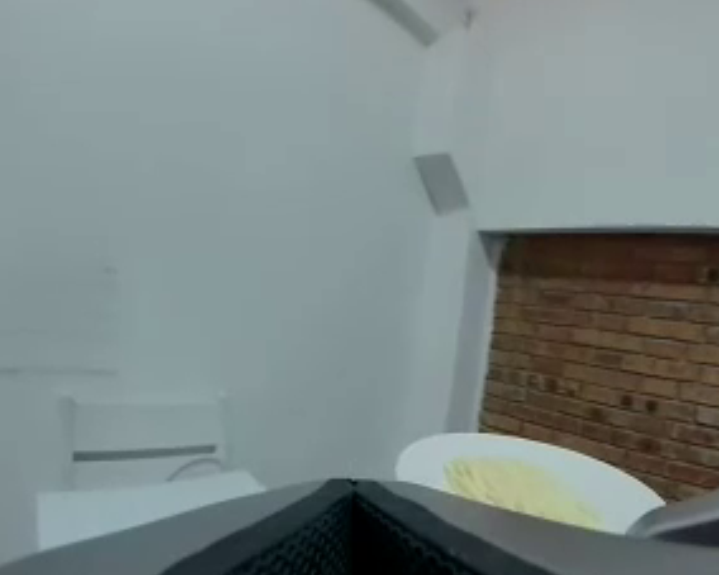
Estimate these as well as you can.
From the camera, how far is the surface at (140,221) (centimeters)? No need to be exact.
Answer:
It's roughly 68 centimetres from the lens.
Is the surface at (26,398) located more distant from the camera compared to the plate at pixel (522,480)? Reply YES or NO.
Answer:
YES
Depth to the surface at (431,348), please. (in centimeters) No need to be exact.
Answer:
Looks like 127 centimetres.
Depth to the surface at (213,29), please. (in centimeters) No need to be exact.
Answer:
75 centimetres, roughly.
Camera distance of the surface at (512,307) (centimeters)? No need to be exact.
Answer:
I'd say 135 centimetres.
